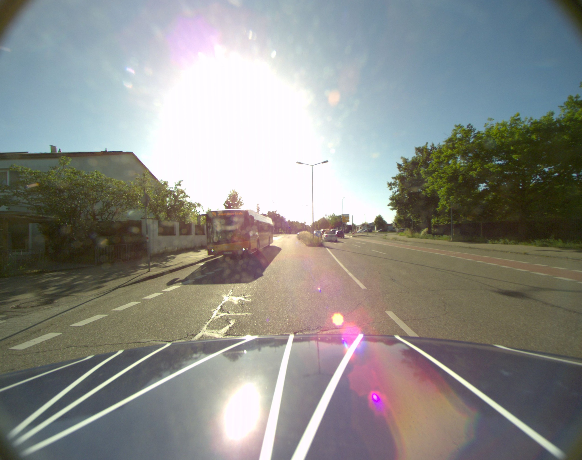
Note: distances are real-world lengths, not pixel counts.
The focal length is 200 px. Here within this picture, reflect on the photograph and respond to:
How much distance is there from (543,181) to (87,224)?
107 feet

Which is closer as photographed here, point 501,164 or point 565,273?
point 565,273

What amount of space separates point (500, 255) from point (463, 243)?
26.7ft

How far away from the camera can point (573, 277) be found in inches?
271

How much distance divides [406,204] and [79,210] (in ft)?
115

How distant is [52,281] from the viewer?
23.7ft

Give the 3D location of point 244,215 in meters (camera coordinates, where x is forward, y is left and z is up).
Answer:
(11.64, 2.72, 0.94)

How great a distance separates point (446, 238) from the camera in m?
24.5

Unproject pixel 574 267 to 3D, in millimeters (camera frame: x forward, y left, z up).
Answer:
(8534, -11776, -1467)

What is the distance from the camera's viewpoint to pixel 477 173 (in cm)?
1599

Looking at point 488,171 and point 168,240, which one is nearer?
point 168,240

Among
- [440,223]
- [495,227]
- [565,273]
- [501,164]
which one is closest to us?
[565,273]

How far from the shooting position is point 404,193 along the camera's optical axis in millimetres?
28552

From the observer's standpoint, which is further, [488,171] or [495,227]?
[495,227]

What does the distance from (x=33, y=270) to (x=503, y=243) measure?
2993 cm

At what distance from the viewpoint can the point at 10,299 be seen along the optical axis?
5.41 m

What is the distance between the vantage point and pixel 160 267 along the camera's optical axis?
9.75 metres

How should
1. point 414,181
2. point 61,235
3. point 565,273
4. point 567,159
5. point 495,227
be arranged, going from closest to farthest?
1. point 565,273
2. point 61,235
3. point 567,159
4. point 495,227
5. point 414,181

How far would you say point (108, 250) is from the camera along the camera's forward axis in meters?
12.0

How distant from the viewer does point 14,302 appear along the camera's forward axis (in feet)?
16.8

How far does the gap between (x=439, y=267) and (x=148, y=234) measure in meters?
15.3

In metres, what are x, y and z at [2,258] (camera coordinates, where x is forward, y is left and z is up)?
(7.34, 10.40, -0.95)

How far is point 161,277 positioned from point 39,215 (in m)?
7.91
